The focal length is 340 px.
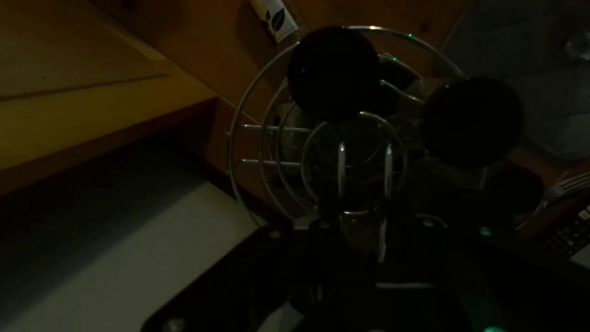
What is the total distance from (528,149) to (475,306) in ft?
1.23

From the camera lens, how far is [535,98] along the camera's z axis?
358 millimetres

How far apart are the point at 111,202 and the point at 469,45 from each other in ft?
1.29

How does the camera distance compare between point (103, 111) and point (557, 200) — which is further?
point (557, 200)

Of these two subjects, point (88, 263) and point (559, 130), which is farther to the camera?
point (559, 130)

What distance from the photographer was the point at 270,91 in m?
0.39

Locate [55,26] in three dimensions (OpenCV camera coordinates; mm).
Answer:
(-223, -130, 311)

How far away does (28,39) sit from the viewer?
10.57 inches

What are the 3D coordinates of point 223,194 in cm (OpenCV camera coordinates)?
(-9.7, 3.5, 43.9)

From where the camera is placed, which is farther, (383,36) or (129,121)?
(383,36)

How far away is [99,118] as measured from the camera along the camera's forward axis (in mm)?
242

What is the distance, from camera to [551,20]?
0.34 metres

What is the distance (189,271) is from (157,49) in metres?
0.27

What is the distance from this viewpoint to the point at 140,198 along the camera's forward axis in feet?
1.15

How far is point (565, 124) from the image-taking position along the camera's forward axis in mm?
361

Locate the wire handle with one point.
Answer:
(388, 170)

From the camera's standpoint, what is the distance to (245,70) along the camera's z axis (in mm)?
399

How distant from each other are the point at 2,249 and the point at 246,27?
302 millimetres
